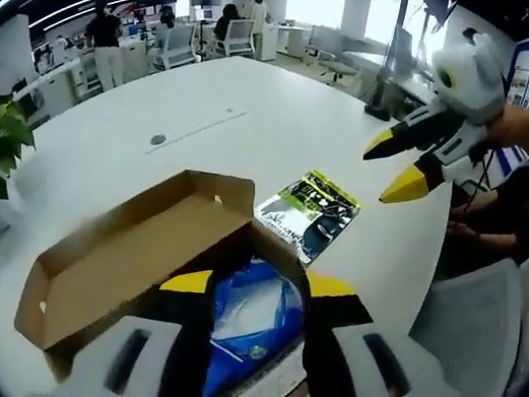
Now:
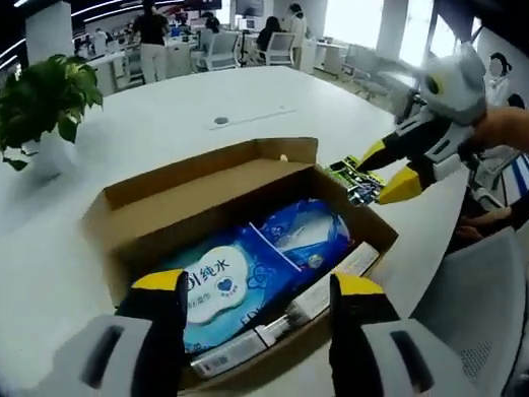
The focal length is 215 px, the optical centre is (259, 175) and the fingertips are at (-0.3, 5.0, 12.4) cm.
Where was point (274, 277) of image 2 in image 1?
[212, 369]
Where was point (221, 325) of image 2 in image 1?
out of view
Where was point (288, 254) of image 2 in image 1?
[226, 344]
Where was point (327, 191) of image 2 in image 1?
[272, 253]
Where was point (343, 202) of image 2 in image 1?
[291, 268]
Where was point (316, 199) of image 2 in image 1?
[261, 260]
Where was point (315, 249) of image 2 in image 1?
[256, 339]
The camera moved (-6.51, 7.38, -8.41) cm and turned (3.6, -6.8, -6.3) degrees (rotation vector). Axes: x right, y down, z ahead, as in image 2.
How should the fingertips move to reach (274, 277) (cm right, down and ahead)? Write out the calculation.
In image 1: (212, 369)
Lens distortion: too large to triangulate
Depth by eye ~ 21.4 cm
Right of the camera ~ 1.6 cm
Down from the camera ~ 11.0 cm
From the fingertips = (right, down, depth) - fingertips = (1.6, 11.0, 21.4) - (-0.3, 5.0, 12.4) = (1.9, 6.0, 9.0) cm
Would the fingertips close on that exact spot? no
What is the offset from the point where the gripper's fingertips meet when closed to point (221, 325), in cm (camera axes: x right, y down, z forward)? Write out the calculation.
In image 1: out of view, so can't triangulate
Depth by eye ~ 17.6 cm
Right of the camera ~ -3.8 cm
Down from the camera ~ 15.1 cm
From the fingertips = (right, down, depth) - fingertips = (-3.8, 15.1, 17.6) - (-0.3, 5.0, 12.4) = (-3.5, 10.1, 5.2) cm
Would the fingertips close on that exact spot? no
